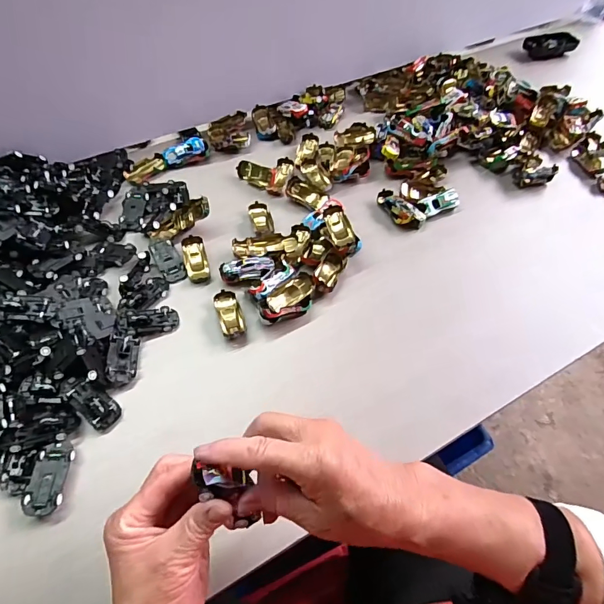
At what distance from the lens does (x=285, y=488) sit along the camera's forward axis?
27.0cm

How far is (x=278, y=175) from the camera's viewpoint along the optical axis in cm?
62.6

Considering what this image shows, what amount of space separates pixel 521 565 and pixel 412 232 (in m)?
0.41

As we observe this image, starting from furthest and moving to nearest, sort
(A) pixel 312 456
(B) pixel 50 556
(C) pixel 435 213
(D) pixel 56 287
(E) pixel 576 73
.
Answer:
1. (E) pixel 576 73
2. (C) pixel 435 213
3. (D) pixel 56 287
4. (B) pixel 50 556
5. (A) pixel 312 456

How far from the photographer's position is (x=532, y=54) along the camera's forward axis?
0.83m

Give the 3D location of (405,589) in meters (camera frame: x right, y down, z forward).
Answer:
(0.121, 0.337, 0.490)

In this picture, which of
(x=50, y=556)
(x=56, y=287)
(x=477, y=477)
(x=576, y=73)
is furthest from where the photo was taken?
(x=477, y=477)

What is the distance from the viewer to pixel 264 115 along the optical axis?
696 mm

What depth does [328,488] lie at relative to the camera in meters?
0.25

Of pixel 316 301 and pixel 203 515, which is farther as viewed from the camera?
pixel 316 301

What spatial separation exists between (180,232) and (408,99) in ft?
1.54

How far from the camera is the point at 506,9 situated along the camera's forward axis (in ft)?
3.01

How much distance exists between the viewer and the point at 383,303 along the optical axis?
1.714 feet

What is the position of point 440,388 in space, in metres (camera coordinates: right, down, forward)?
(0.152, 0.095, 0.461)

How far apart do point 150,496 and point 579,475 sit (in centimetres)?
120.8

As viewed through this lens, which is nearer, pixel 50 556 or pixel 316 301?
pixel 50 556

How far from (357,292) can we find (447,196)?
20.1 centimetres

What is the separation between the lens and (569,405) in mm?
1189

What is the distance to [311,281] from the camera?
0.50 metres

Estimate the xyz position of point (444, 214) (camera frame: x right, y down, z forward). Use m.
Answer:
(0.201, -0.123, 0.591)

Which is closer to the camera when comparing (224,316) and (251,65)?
(224,316)

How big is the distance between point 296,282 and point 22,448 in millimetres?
322

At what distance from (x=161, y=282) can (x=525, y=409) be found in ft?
3.56
